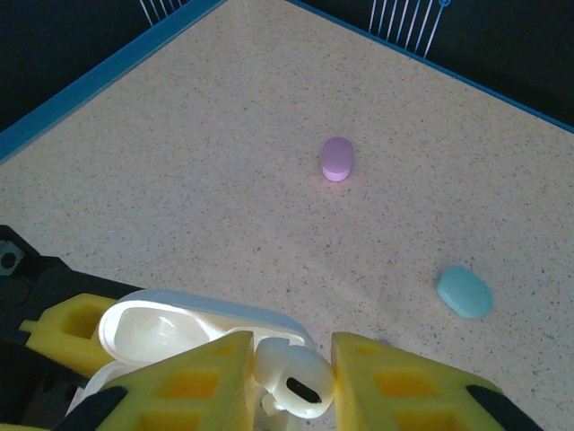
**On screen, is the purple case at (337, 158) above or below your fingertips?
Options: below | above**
above

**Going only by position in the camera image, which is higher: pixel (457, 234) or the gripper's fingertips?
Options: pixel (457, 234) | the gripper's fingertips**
pixel (457, 234)

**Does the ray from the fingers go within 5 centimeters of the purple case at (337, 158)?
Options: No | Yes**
No

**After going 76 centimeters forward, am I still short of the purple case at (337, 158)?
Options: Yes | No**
No

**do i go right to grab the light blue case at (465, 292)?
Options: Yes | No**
Yes

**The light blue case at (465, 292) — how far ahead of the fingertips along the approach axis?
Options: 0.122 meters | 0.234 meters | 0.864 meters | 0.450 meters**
0.234 meters

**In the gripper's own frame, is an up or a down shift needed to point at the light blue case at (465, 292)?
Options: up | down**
down

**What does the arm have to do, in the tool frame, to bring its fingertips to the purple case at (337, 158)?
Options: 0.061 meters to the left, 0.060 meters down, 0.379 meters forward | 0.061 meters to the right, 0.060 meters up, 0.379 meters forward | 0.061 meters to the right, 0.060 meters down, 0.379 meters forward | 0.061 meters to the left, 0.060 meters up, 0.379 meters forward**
0.061 meters to the right, 0.060 meters down, 0.379 meters forward

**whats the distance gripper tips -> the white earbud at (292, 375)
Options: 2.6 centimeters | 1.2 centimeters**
1.2 centimeters

